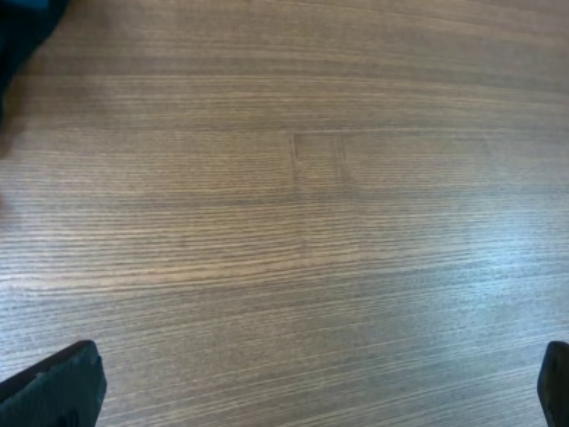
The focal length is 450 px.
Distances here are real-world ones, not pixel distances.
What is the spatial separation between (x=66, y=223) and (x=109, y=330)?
65 millimetres

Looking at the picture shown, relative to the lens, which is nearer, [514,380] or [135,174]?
[135,174]

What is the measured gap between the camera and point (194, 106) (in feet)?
0.998

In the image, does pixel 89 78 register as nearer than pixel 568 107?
Yes

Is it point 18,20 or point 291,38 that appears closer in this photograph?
point 18,20

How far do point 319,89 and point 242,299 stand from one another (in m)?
0.163

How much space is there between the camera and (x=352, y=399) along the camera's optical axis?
0.280 metres

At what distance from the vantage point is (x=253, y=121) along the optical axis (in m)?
0.313

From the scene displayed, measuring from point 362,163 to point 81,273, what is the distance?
0.638 feet

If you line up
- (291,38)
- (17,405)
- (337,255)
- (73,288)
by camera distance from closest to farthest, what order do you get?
(17,405), (73,288), (337,255), (291,38)

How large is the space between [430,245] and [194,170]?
0.174 meters

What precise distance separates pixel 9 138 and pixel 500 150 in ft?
1.156

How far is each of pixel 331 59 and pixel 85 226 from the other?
0.210m

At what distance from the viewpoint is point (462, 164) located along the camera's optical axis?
0.351m

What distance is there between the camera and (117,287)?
26.3 cm

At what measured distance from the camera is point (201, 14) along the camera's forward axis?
0.324 meters

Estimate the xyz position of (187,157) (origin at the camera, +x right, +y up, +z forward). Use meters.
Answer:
(-0.061, 0.036, 0.293)

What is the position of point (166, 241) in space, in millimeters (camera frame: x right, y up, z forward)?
(-70, -16, 277)

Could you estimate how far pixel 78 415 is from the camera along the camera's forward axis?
0.091m

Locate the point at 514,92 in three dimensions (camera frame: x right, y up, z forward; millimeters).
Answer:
(208, 110, 388)

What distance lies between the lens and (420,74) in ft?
1.195

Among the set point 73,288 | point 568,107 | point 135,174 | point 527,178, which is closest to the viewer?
point 73,288

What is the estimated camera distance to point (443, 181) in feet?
1.120
